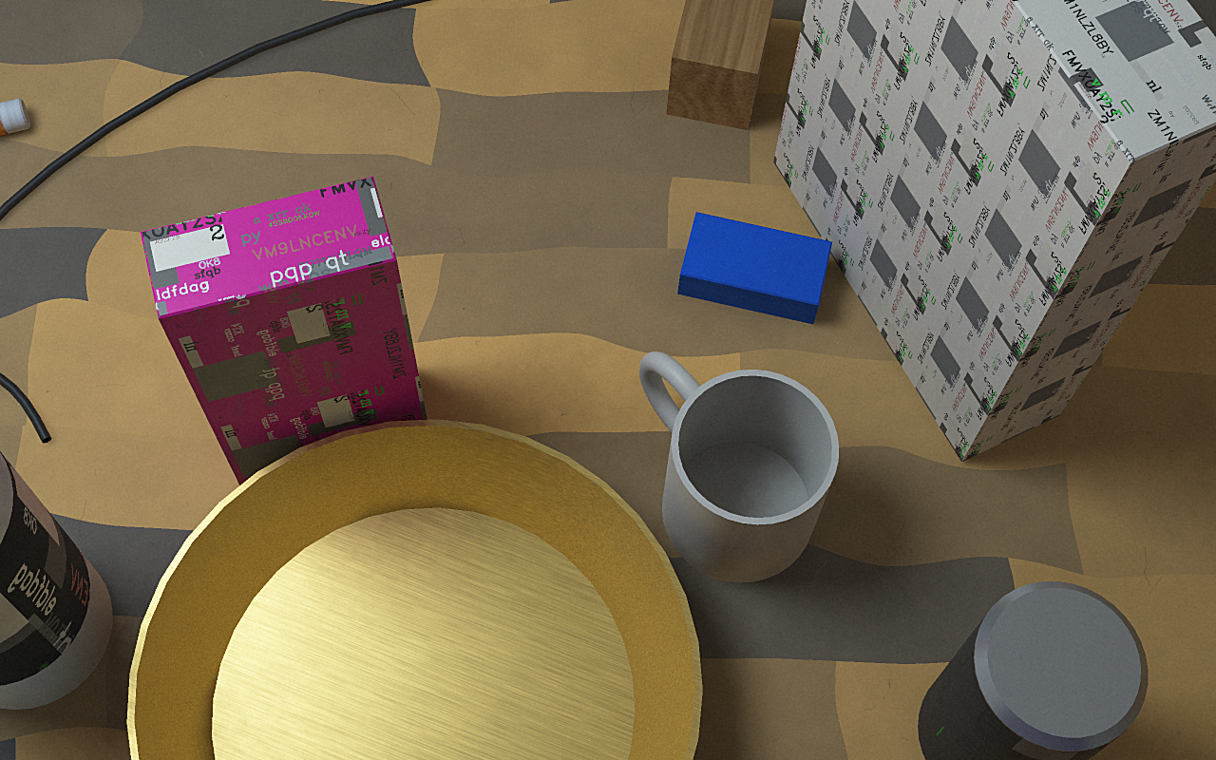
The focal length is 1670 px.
distance from the mug at <741, 467> to the block at <754, 268> - 9.9 centimeters.
point <250, 418> depth (from camera) - 72.1 centimeters.
depth diff the block at <754, 268> - the box at <288, 320> - 16.0 centimeters.
sensor-to-mug at <741, 467> distance - 79.0 centimeters.
sensor-to-point <87, 370> distance - 80.8 centimeters.
distance camera to point <962, 730> - 66.9 centimeters.
lens-to-point <1127, 703> distance - 62.6 centimeters.
